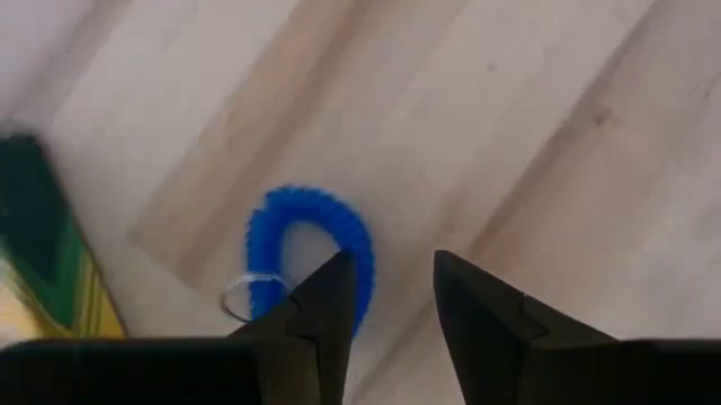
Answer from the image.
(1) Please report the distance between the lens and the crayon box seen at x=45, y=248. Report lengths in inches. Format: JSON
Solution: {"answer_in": 4.3}
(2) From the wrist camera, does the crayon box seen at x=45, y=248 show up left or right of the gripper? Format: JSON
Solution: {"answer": "left"}
